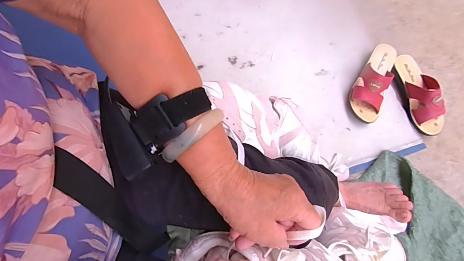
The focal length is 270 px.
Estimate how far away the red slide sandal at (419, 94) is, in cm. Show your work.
Endpoints: (408, 54), (434, 135)
Real size ≈ 22.5 cm
Apparent size = sqrt((434 - 408)^2 + (135 - 54)^2) = 85 px
Distance = focal length * real size / apparent size = 270 * 22.5 / 85 = 71.5 cm
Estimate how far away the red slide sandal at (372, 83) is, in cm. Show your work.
Endpoints: (387, 44), (358, 118)
Real size ≈ 21.4 cm
Apparent size = sqrt((387 - 358)^2 + (118 - 44)^2) = 79 px
Distance = focal length * real size / apparent size = 270 * 21.4 / 79 = 73.1 cm
